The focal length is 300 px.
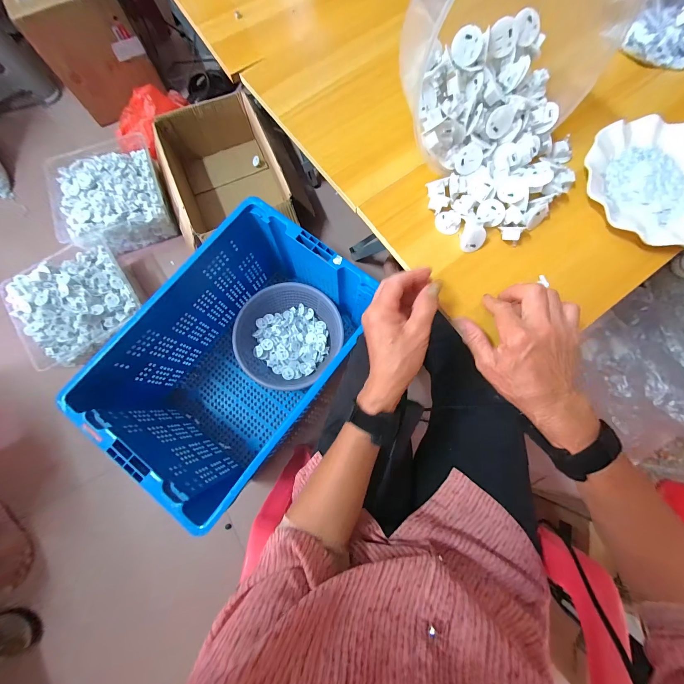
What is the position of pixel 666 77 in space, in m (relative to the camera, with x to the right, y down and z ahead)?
(0.491, -0.400, 0.450)

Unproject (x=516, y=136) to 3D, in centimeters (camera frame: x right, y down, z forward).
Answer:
(22.0, -26.0, 37.6)

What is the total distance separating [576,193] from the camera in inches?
15.57

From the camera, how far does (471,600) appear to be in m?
0.31

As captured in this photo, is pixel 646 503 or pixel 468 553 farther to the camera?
pixel 468 553

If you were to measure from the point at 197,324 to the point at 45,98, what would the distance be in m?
1.12

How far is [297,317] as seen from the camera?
88.7 centimetres

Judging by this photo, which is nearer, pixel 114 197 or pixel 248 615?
pixel 248 615

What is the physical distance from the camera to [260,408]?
0.88m

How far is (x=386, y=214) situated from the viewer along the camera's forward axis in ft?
1.31

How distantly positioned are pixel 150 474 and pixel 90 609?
1.00 m

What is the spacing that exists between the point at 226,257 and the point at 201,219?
0.39 m

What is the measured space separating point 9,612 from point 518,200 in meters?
1.51

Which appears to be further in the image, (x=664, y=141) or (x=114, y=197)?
(x=114, y=197)

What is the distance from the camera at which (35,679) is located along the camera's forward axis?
2.680 feet

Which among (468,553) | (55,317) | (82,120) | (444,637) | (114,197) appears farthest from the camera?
(82,120)

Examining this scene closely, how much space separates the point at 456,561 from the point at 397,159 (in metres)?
0.55

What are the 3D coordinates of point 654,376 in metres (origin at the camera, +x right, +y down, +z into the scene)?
(0.731, 0.081, 0.696)

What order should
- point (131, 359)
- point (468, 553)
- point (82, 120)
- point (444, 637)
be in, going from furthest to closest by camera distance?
point (82, 120) > point (131, 359) > point (468, 553) > point (444, 637)

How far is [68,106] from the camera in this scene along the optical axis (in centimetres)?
111.0

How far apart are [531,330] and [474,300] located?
91 millimetres

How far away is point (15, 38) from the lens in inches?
39.67

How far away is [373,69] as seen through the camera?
42.7 cm
